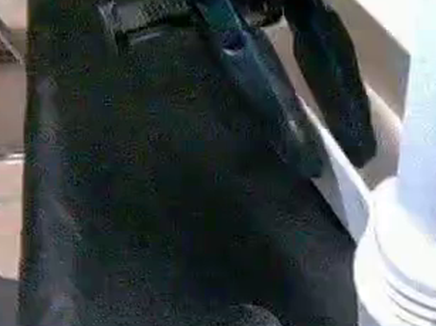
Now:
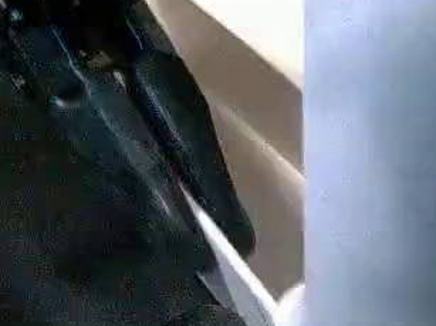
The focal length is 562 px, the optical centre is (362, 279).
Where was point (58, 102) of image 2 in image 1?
[227, 51]
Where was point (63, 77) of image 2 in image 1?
[232, 32]
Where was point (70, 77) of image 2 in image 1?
[237, 32]
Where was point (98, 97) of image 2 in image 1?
[255, 48]
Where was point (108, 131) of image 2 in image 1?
[261, 74]
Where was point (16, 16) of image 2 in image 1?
out of view
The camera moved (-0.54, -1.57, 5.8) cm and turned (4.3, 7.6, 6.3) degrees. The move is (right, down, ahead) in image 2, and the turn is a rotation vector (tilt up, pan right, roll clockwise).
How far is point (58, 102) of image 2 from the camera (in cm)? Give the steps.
Match in image 1: (227, 51)
Lens distortion: small
Without the rotation = (227, 51) rotated by (-4.3, -7.6, -6.3) degrees = (127, 110)
Disparity in x = 127 - 58 = 69 px
Pixels from centre = 127 - 362 = -235 px
Depth = (focal length × move right - pixels from centre × move ahead) / disparity = (562 × (-0.54) - (-235) × 5.8) / 69 = (-303.48 - (-1363)) / 69 = 1059.52 / 69 = 15.4 cm
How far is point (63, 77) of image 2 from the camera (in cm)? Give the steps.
Match in image 1: (232, 32)
Lens distortion: small
Without the rotation = (232, 32) rotated by (-4.3, -7.6, -6.3) degrees = (131, 91)
Disparity in x = 131 - 63 = 68 px
Pixels from centre = 131 - 362 = -231 px
Depth = (focal length × move right - pixels from centre × move ahead) / disparity = (562 × (-0.54) - (-231) × 5.8) / 68 = (-303.48 - (-1339.8)) / 68 = 1036.32 / 68 = 15.2 cm
